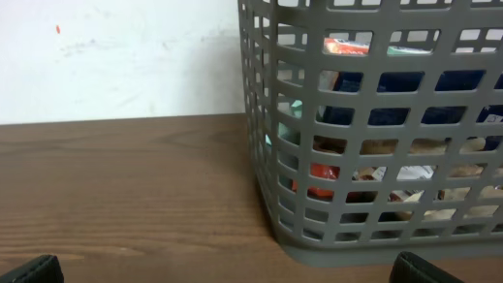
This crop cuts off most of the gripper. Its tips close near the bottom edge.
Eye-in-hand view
How far away along the pointing direction is the basket at x=381, y=66 from the gripper fingertips? Measure in meters.
Answer:
about 0.110 m
The basket at x=381, y=66 — left of the gripper or not? (yes/no)
Answer:
no
